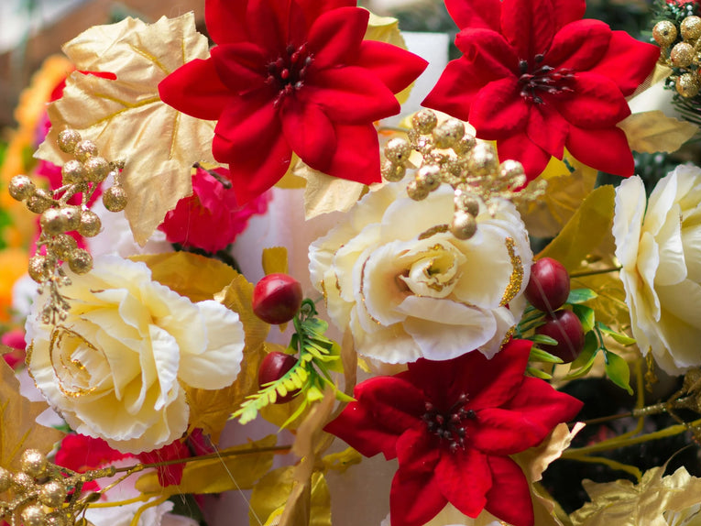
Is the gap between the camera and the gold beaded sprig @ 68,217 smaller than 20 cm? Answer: No
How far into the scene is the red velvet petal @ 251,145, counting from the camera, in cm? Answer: Roughly 50.8 cm
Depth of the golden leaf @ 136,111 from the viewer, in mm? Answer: Roughly 528 mm
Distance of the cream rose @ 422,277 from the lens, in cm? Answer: Roughly 47.4 cm
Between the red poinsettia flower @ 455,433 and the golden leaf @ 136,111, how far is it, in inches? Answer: Roughly 8.0 in
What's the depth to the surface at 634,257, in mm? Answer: Roughly 528 mm
